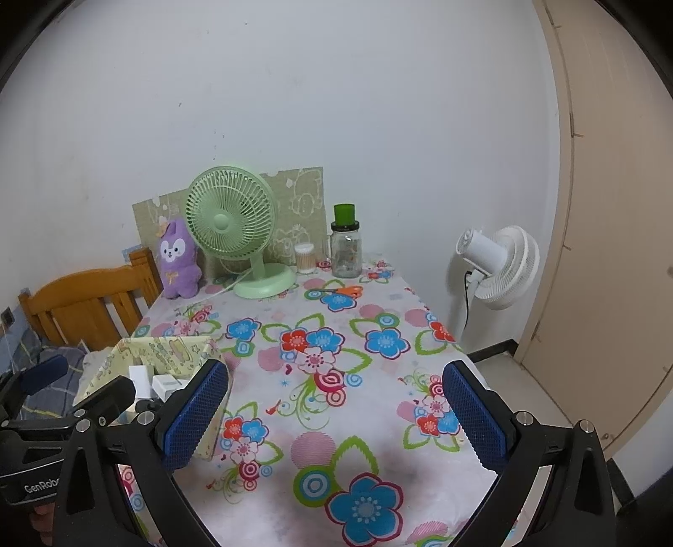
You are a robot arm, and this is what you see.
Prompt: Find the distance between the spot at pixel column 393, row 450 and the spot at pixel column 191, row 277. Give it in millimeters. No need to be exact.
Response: 632 millimeters.

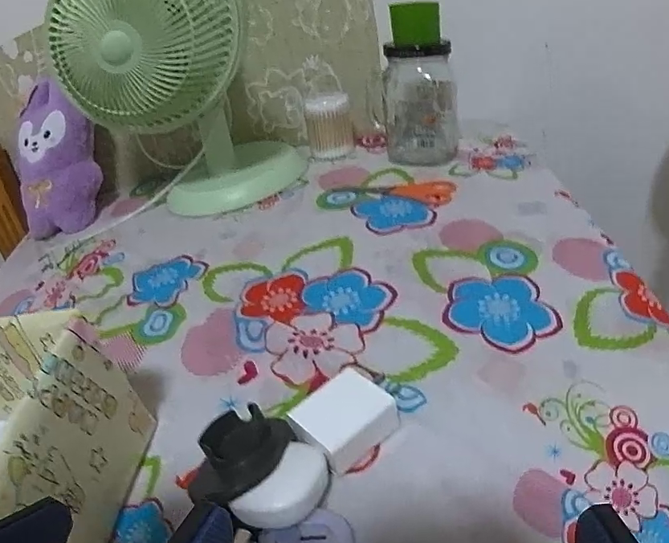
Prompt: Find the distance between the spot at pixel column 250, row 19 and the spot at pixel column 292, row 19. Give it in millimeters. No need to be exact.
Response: 53 millimeters.

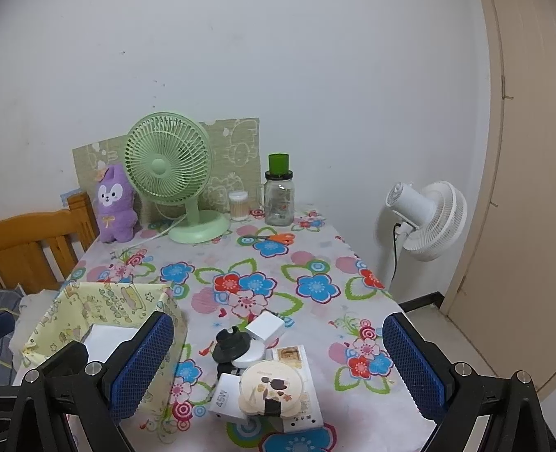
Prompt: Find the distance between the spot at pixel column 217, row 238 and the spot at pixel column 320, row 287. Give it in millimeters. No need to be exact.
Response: 301 millimeters.

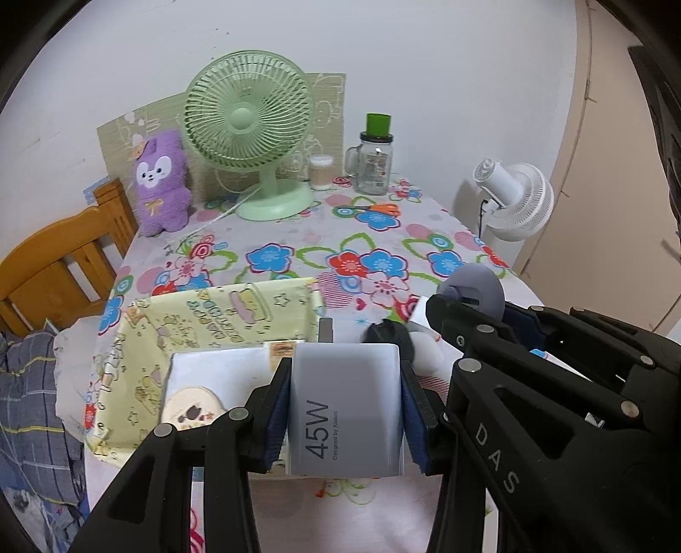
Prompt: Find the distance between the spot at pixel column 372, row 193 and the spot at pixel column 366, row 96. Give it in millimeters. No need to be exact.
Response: 265 millimeters.

